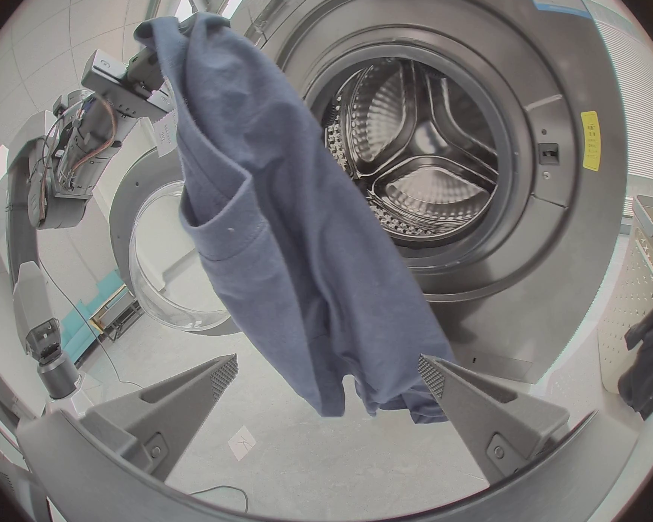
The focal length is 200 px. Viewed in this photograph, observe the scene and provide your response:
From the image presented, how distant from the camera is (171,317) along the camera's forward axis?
0.368 metres

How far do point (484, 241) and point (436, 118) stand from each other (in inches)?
12.93

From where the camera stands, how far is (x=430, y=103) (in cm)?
32.5

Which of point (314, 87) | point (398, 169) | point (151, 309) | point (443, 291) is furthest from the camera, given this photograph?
point (398, 169)

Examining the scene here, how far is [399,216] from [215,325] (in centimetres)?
58.6

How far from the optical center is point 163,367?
0.572 m

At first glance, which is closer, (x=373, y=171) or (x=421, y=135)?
(x=421, y=135)

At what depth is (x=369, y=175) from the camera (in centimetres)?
56.2

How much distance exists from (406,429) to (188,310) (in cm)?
56.9

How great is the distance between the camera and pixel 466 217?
0.452m

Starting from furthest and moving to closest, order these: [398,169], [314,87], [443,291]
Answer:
[398,169] > [443,291] > [314,87]

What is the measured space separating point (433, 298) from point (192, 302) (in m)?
0.512

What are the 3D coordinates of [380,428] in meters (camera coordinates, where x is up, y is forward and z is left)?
(-0.382, 0.349, -0.126)

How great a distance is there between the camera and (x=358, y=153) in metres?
0.546

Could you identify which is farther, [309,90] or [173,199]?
[173,199]

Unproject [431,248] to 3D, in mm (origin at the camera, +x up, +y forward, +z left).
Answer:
(21, 307, -179)

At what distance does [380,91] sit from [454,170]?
0.275 metres

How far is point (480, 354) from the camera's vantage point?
30.4 cm

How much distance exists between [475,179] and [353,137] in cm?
35.6

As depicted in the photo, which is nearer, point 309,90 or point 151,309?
point 309,90

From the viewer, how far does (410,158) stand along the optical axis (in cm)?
44.9

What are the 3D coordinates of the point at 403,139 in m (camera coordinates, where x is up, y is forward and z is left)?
(0.306, 0.421, -0.195)

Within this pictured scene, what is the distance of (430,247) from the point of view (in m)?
0.310
